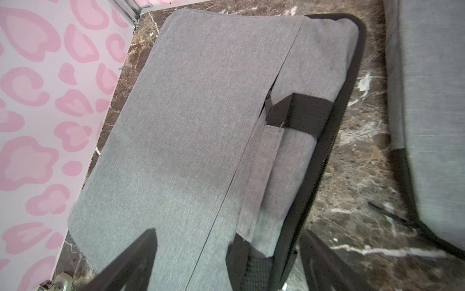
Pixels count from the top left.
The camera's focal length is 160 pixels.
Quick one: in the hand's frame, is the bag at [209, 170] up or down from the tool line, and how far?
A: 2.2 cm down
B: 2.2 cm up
A
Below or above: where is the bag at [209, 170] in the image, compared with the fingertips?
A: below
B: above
B
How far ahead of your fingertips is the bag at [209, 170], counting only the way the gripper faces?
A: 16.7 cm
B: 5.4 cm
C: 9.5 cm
C
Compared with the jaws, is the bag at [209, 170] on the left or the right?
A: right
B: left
B
